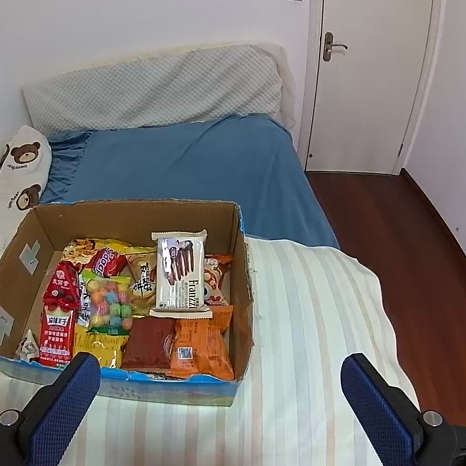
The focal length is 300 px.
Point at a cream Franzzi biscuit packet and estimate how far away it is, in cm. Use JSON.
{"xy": [180, 254], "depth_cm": 37.9}
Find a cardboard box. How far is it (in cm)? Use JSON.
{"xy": [12, 303], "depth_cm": 35.4}
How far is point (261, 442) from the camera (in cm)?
31.2
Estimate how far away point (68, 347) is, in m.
0.348
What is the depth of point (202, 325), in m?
0.353
